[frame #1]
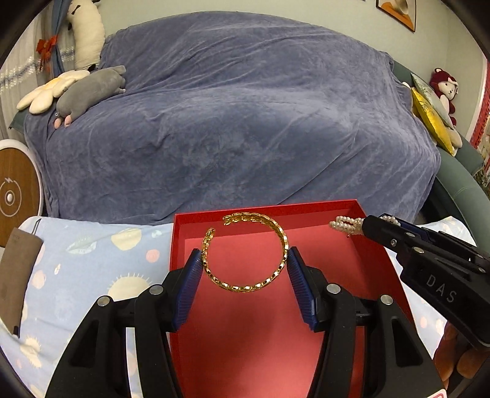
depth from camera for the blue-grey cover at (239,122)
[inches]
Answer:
21.9 inches
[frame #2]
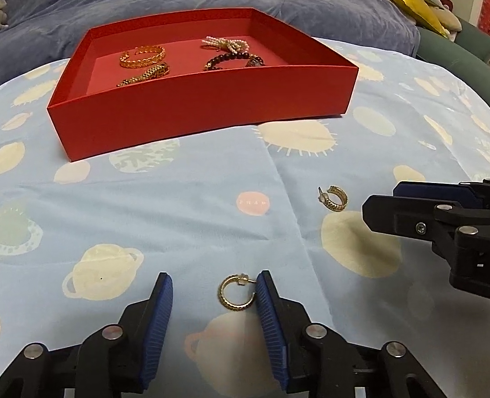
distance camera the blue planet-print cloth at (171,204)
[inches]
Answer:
6.0 inches
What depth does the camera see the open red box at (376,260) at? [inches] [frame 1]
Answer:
7.8 inches
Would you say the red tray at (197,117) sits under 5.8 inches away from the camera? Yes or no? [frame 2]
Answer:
no
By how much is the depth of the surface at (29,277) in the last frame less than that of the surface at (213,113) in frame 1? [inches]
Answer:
17.4 inches
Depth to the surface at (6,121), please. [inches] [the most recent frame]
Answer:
8.0 inches
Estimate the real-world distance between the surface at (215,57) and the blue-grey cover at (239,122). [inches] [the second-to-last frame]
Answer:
19.5 inches
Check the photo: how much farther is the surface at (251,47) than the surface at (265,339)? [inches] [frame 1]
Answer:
21.3 inches
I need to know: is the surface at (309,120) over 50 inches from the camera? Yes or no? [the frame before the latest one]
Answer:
no
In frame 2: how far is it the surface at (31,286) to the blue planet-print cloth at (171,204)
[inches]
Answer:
3.7 inches
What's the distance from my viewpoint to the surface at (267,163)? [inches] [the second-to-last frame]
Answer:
24.4 inches
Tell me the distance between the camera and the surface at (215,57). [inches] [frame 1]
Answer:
27.7 inches
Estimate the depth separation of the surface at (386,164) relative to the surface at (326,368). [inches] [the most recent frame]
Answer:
5.4 inches
